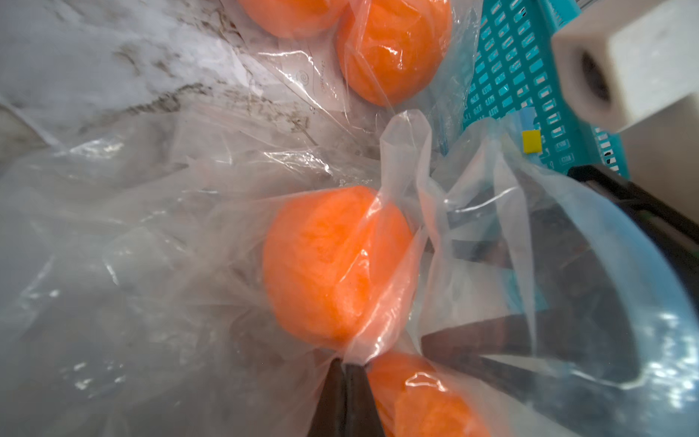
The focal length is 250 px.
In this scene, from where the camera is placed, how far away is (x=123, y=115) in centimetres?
10.5

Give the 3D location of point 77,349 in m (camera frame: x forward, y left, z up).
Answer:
(0.082, 0.092, -0.041)

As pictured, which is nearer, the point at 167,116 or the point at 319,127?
the point at 167,116

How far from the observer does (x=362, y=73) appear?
16.4 centimetres

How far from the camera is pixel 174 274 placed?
0.337 ft

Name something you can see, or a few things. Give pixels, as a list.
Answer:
- zip-top bag (406, 159)

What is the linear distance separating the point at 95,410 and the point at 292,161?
0.123 m

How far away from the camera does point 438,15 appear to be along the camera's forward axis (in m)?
0.147

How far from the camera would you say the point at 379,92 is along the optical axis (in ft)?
0.568

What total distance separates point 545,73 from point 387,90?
12.8cm

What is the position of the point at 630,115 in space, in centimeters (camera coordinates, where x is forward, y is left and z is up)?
(7.6, -8.3, 2.8)

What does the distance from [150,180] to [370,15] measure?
0.135 m

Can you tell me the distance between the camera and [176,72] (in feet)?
0.396

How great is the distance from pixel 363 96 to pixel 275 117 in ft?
0.223

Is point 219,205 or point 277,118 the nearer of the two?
point 219,205

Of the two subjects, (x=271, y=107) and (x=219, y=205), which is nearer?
(x=219, y=205)

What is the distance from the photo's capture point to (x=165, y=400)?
9.3 cm

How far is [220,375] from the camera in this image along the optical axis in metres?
0.106
